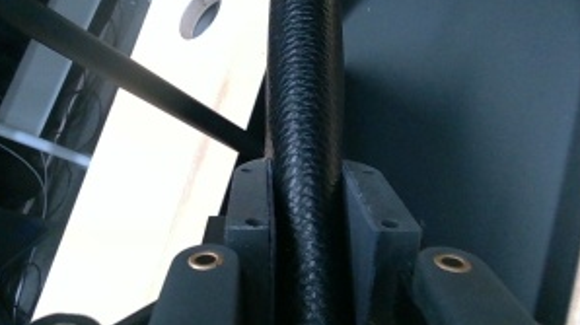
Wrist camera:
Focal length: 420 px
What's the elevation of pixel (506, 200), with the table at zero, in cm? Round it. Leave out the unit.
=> 0
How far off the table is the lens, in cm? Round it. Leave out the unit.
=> 19
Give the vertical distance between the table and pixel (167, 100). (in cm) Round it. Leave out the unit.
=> 9
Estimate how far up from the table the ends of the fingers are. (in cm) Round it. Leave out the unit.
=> 10
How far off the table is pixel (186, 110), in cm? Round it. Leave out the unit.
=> 8
